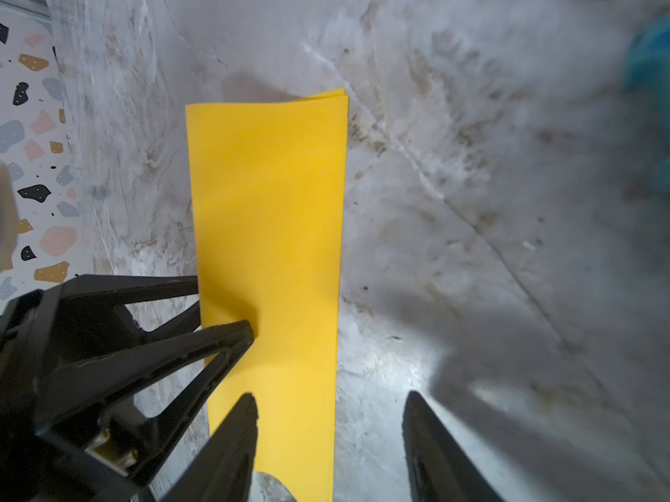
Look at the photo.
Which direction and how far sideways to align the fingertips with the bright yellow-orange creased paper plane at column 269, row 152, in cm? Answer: 2.7 cm left.
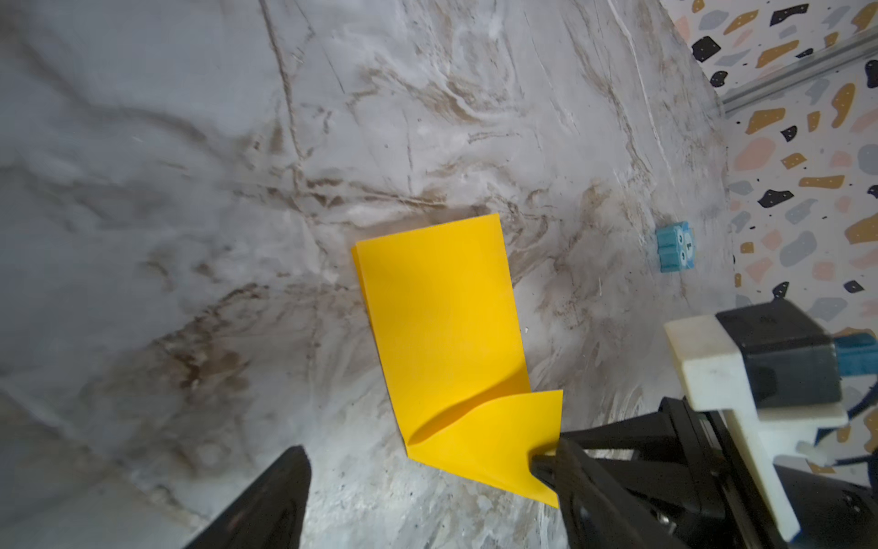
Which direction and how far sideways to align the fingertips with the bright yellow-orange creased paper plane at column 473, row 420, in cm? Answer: 2.4 cm right.
